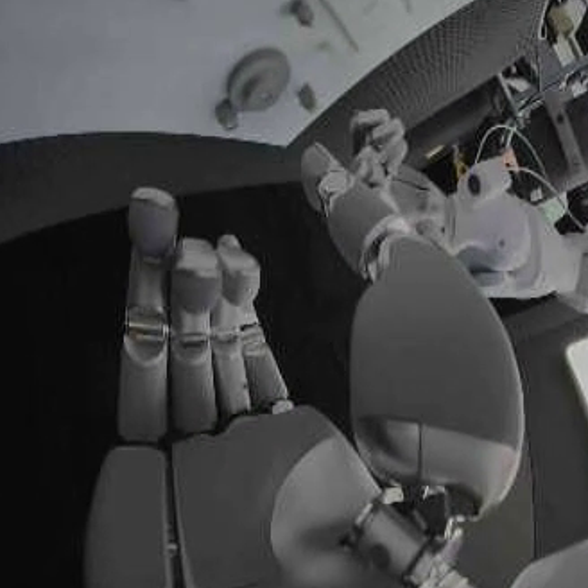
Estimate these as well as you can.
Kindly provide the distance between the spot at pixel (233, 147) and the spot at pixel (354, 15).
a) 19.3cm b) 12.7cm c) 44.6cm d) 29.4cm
a)
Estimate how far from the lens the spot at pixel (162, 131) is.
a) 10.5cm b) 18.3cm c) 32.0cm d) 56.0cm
b)
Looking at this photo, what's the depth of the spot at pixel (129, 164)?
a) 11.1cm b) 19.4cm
b)
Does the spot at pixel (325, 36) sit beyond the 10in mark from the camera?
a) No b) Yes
a)
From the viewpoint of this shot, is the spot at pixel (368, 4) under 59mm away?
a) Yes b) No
b)
